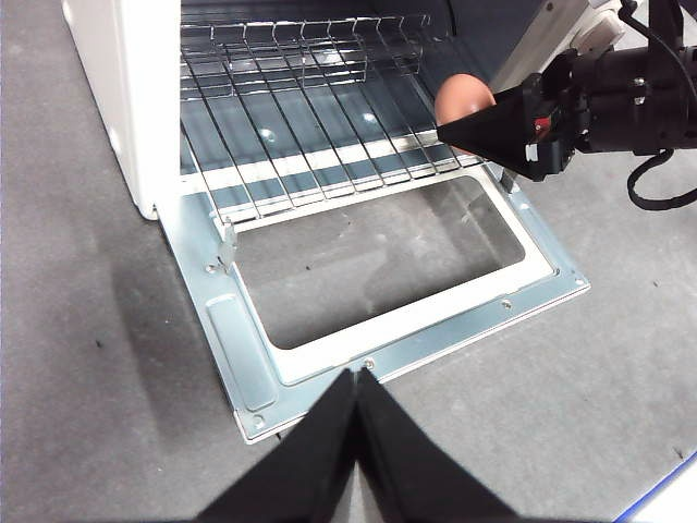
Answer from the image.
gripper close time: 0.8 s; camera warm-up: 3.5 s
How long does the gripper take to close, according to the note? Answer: The gripper close time is 0.8 s.
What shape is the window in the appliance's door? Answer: A rounded rectangle
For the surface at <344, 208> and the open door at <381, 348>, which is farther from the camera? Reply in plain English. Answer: From the camera's viewpoint, the farther of the surface at <344, 208> and the open door at <381, 348> is the surface at <344, 208>.
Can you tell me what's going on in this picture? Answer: A black robot gripper holds a brownish egg-like object over the wire rack of a small white oven with its door lowered, on a grey surface.
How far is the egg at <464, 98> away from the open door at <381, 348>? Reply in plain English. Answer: In the real scene, the egg at <464, 98> and the open door at <381, 348> are separated by 0.196 metres, point to point.
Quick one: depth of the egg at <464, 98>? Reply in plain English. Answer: Looking through the camera, the egg at <464, 98> is about 0.373 metres away.
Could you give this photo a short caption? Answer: Robot gripper at an open toaster oven
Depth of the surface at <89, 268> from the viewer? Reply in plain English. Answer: From the lens, the surface at <89, 268> is about 0.328 metres away.
